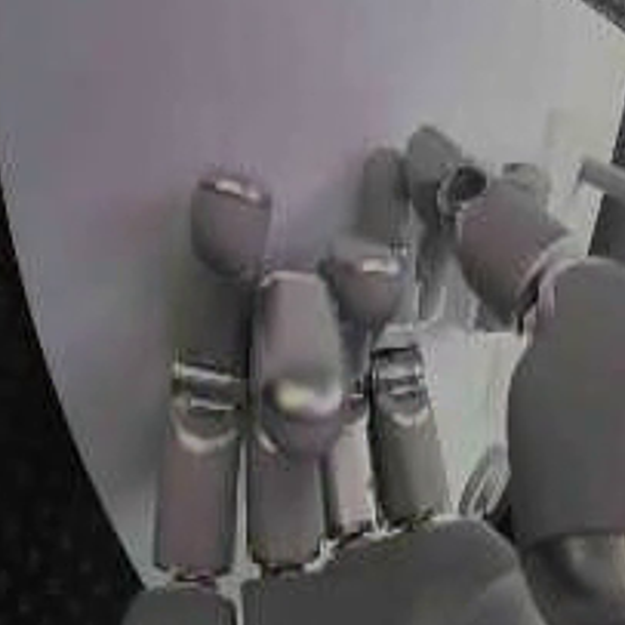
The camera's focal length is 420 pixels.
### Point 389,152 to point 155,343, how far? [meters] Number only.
0.083

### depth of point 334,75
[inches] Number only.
4.3

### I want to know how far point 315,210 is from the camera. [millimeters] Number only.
123

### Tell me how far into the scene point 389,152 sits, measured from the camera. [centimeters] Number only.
12.6

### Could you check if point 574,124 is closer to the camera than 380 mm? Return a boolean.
True

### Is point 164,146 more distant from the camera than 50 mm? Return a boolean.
True

